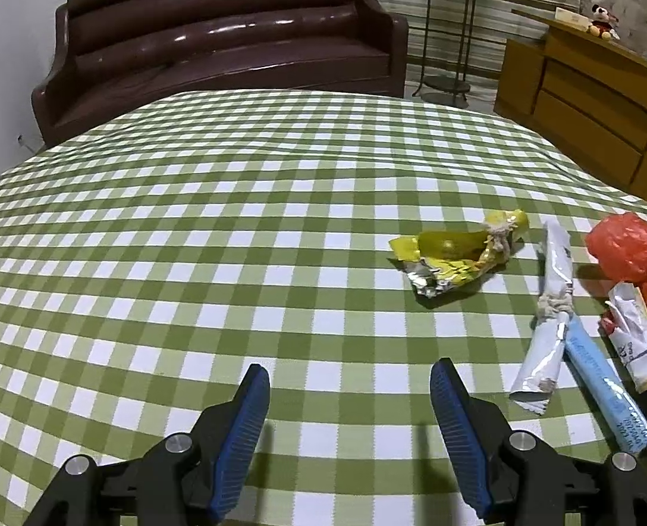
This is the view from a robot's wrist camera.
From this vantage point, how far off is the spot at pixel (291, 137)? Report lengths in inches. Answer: 13.5 in
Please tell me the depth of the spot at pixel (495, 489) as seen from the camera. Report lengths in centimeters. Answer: 5.9 cm
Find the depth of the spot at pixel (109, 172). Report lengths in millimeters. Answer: 293 mm
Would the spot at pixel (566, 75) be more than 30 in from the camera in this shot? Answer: yes
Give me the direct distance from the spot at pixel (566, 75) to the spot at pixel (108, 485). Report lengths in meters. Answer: 1.984 m
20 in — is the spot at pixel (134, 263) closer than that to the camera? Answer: yes
